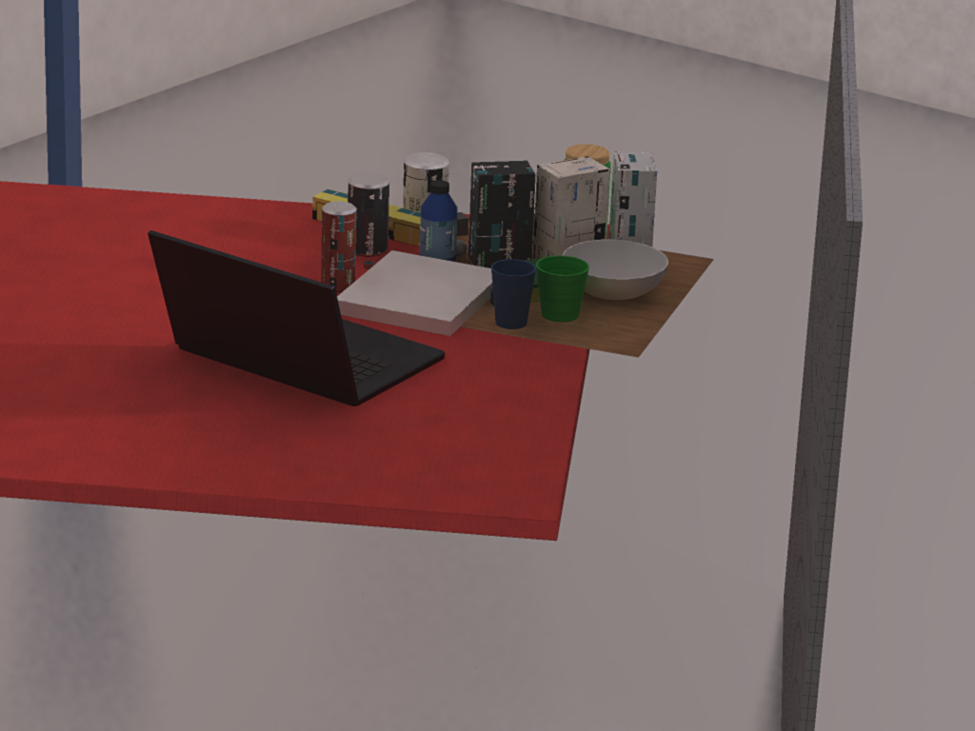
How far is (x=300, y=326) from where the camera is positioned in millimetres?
4163

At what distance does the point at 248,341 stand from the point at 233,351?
0.045 m

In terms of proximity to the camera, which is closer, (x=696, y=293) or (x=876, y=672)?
(x=876, y=672)

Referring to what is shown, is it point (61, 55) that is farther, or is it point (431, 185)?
point (61, 55)

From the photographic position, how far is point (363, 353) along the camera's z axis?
14.261 ft

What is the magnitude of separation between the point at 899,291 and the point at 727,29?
164.8 centimetres

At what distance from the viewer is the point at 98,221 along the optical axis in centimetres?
482.5

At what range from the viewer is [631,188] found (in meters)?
4.667

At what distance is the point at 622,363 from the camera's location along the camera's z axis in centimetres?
605.4

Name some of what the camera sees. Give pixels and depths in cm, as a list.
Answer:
- box [501,211]: 466.2 cm

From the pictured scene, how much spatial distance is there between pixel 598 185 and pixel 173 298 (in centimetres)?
75.9

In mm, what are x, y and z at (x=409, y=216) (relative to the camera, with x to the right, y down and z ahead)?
(-125, -241, 4785)

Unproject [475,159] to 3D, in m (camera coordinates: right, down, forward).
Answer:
(-0.029, -0.497, 7.133)

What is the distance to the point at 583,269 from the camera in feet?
14.843

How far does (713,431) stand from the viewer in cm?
576.8

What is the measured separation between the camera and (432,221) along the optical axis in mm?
4662

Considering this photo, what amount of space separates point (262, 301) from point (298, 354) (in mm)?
94

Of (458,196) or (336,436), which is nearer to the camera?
(336,436)
